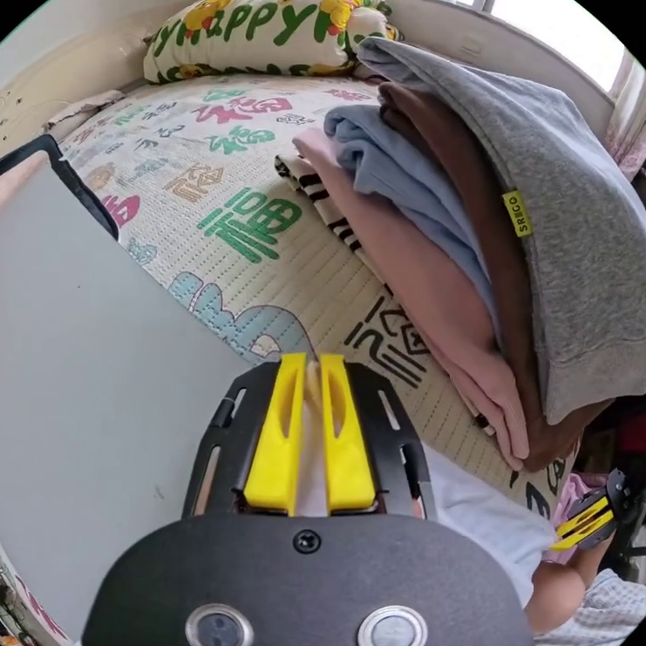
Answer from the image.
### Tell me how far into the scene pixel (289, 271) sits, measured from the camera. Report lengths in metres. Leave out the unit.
0.221

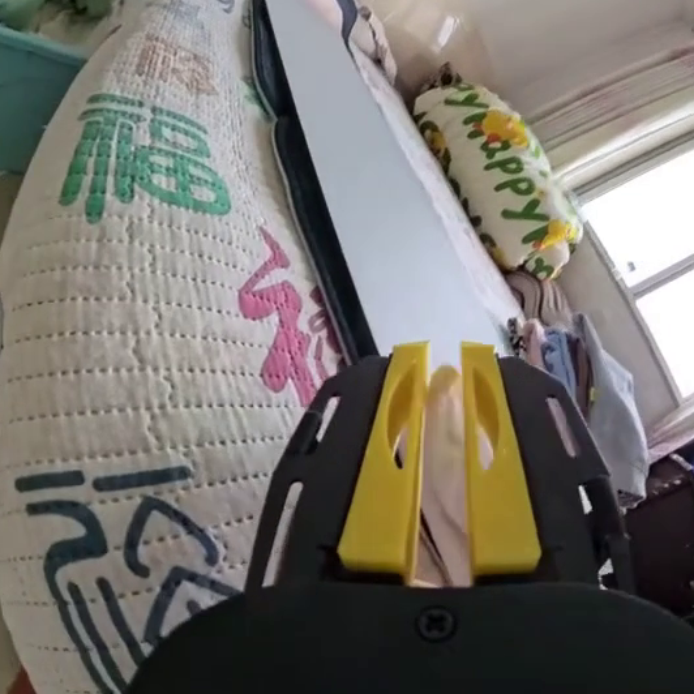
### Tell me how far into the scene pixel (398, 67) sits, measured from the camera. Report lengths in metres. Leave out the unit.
1.618

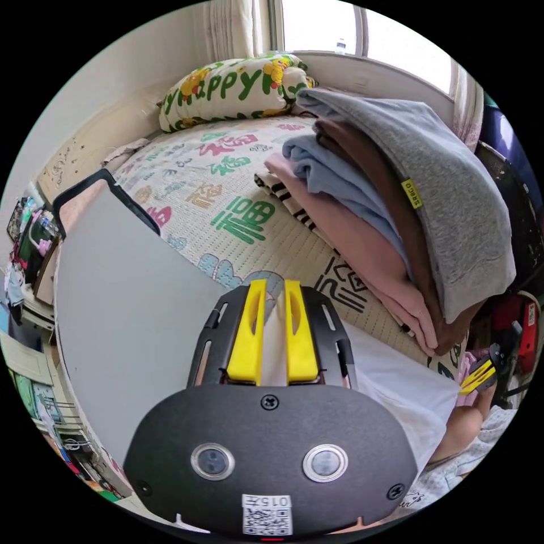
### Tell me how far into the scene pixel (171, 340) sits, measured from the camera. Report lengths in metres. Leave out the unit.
0.166

